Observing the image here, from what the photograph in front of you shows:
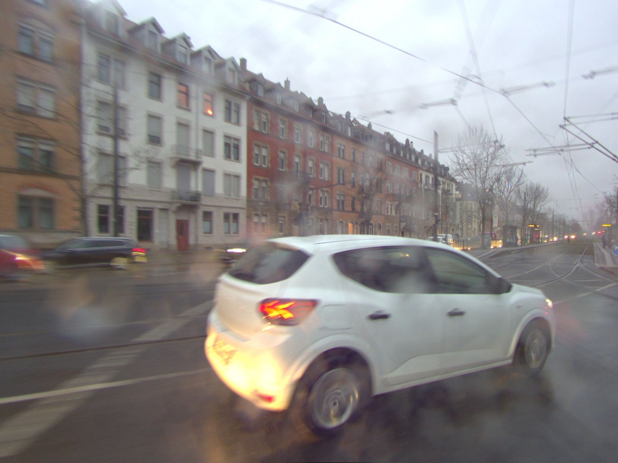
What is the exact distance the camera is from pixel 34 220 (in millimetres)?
25225

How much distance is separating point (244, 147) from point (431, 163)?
806 inches

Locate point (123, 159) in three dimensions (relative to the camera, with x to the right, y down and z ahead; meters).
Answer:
(-13.91, -5.18, 29.69)

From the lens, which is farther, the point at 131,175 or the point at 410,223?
the point at 131,175

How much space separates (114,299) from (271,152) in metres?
34.8

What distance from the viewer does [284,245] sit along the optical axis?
2.90 meters

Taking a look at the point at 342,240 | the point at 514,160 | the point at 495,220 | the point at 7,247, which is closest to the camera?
the point at 342,240

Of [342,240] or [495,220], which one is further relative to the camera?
[495,220]

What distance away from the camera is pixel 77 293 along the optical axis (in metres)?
9.75

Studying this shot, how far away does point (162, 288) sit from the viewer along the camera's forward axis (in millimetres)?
10365

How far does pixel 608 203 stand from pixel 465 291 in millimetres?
17978

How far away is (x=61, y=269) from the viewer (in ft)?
45.1

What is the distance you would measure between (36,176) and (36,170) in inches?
15.4

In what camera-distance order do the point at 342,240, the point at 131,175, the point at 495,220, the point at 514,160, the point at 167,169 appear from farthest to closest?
the point at 495,220, the point at 167,169, the point at 131,175, the point at 514,160, the point at 342,240

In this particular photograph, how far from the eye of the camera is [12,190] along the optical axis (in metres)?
24.3

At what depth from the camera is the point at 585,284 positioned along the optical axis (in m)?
17.1

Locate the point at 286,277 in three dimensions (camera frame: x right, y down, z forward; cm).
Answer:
(-16, 33, 284)

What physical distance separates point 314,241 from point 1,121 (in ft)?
93.0

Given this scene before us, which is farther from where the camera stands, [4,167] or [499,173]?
[499,173]

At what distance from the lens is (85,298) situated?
8.81 meters

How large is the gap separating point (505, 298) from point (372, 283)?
5.51 ft

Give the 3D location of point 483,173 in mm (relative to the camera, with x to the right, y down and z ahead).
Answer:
(16164, -5185, 34292)

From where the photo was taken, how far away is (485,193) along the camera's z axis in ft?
115
